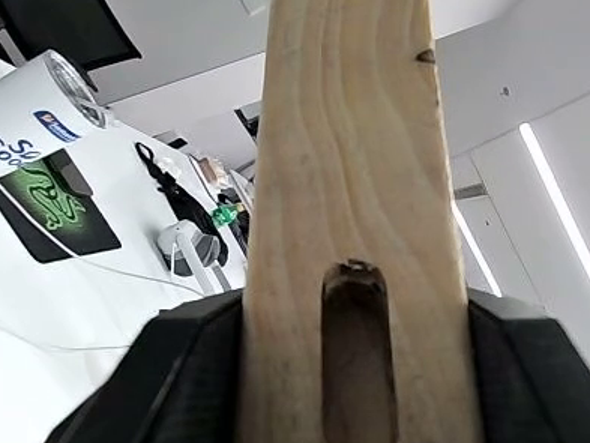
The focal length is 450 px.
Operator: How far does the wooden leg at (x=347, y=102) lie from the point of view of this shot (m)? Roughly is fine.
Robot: 0.10 m
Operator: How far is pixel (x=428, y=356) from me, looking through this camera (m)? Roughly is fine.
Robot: 0.07 m
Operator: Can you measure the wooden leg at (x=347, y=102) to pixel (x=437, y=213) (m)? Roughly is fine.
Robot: 0.03 m
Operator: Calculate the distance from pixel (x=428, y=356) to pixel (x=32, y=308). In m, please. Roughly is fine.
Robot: 0.57 m
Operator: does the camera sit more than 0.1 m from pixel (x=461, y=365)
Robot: no
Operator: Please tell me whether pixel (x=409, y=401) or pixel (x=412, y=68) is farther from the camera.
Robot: pixel (x=412, y=68)
